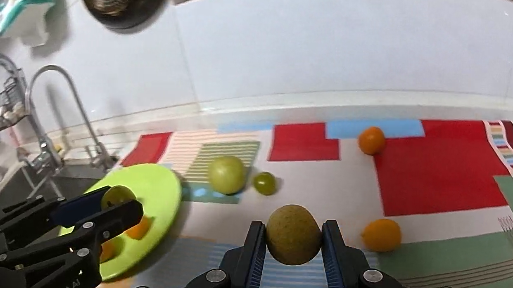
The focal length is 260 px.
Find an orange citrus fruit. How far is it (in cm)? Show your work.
Position in the image: (371, 140)
Endpoints: (359, 147), (384, 134)
Size in pixels = sqrt((384 - 359)**2 + (147 - 134)**2) = 28 px
Actual size ~ 3.9 cm
Distance = focal length * actual size / size in pixels = 260 * 3.9 / 28 = 36.2 cm
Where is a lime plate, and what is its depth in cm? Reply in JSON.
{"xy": [155, 185], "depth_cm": 33.8}
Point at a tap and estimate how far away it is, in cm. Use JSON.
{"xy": [102, 159], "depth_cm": 42.6}
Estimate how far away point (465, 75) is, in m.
0.350
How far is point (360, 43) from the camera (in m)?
0.354
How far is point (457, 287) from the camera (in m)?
0.179
